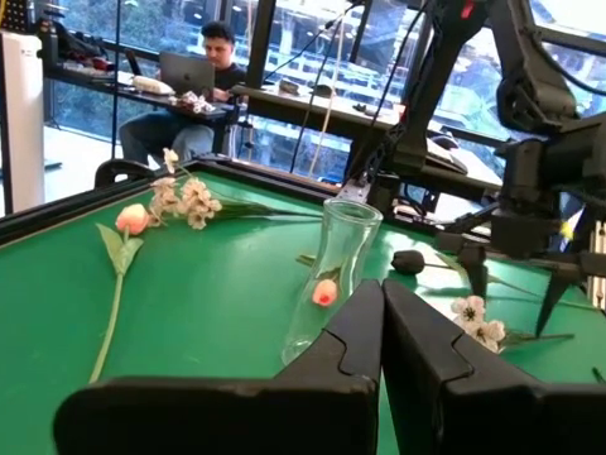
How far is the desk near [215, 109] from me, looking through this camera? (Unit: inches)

92.6 in

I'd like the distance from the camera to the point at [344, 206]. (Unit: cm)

32.5 cm

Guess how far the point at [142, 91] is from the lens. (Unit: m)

2.346 m

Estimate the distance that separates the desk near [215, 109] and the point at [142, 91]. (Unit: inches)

16.2 in

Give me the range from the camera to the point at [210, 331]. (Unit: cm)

37.3 cm

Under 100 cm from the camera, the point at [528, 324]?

yes

